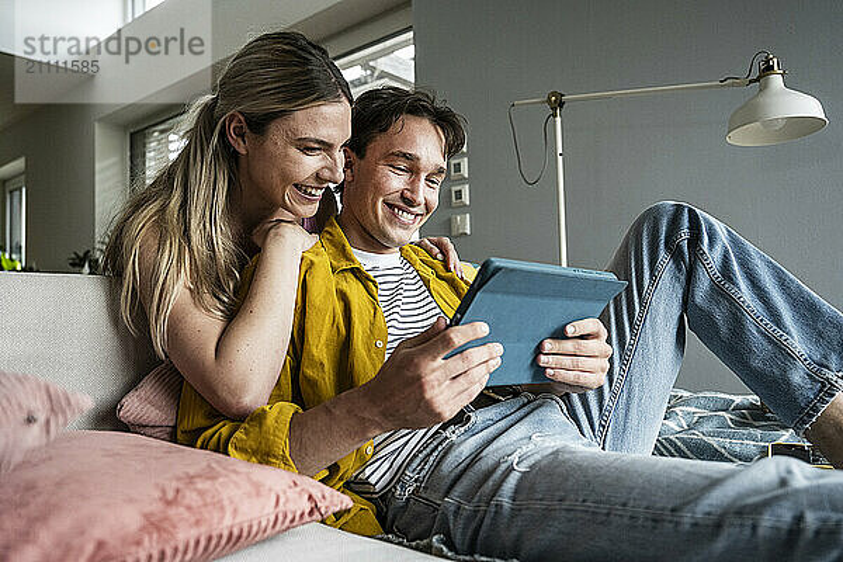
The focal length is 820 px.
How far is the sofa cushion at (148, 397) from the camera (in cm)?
117.2
